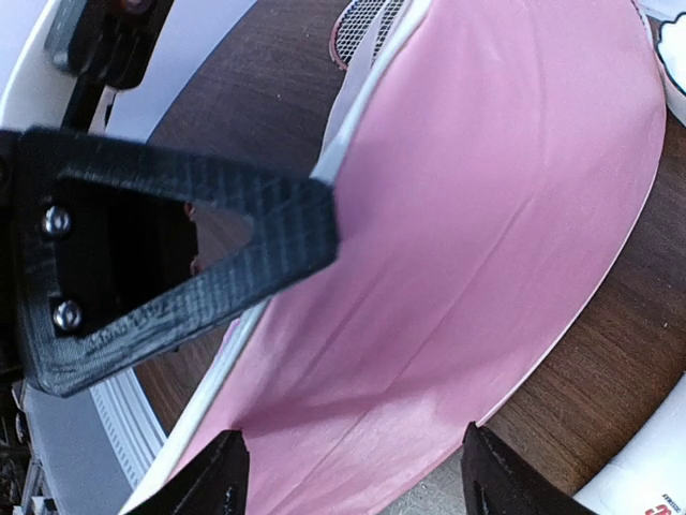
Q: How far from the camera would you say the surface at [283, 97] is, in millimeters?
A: That's 423 mm.
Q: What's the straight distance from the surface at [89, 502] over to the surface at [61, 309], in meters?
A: That's roughly 0.659 m.
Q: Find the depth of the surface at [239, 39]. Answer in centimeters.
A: Somewhere near 53.5 cm.
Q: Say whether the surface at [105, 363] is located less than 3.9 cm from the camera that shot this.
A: no
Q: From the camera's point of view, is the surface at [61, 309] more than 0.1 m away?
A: no
